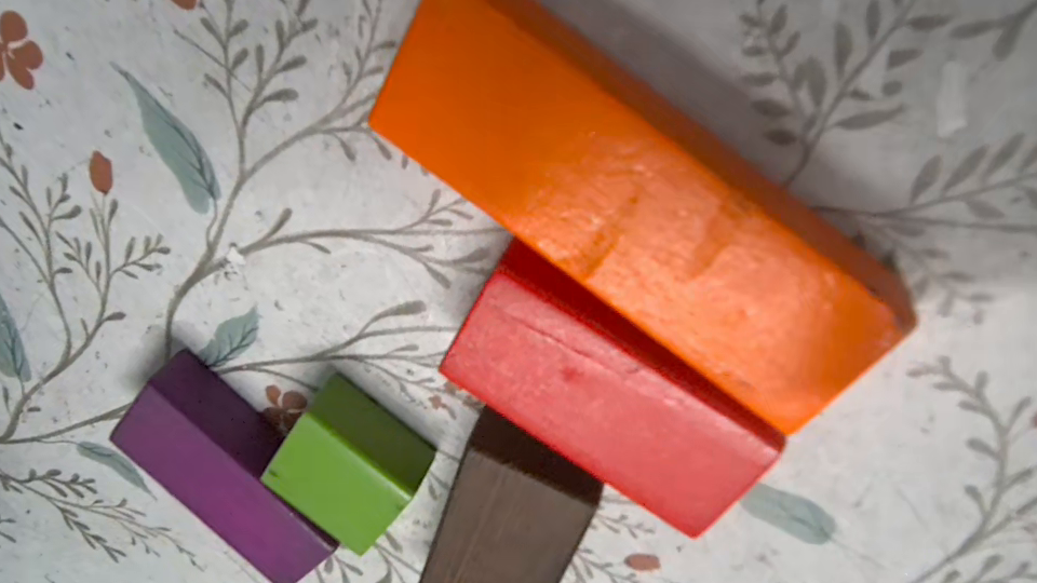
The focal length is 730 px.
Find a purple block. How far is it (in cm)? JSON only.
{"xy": [214, 465], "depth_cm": 17.7}
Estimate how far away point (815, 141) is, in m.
0.12
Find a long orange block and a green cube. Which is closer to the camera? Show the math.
Long orange block: at (642, 191), depth ≈ 11.4 cm
Green cube: at (350, 460), depth ≈ 16.2 cm
Comparison: 11.4 < 16.2
Closer: long orange block
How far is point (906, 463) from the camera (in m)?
0.14
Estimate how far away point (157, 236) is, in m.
0.17
